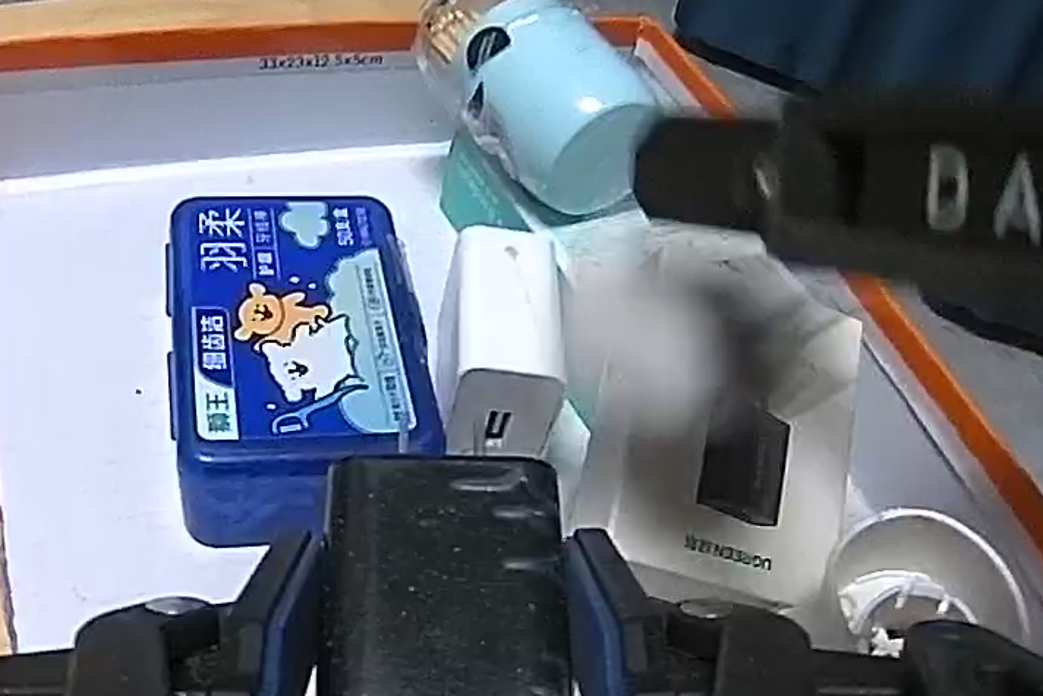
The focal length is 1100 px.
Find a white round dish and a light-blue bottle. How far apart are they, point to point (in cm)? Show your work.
White round dish: at (926, 570), depth ≈ 20.9 cm
Light-blue bottle: at (545, 109), depth ≈ 28.0 cm
Difference in the image plane ≈ 13.0 cm
Depth difference = 28.0 − 20.9 = 7.1 cm
Distance = √(difference in the image plane² + depth difference²) = √(13.0² + 7.1²) = 14.8 cm
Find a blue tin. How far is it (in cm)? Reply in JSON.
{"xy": [295, 358], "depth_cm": 24.6}
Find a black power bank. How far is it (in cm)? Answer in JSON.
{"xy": [446, 607], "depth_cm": 14.1}
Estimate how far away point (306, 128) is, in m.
0.343
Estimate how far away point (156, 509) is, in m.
0.248
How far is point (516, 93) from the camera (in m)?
0.285
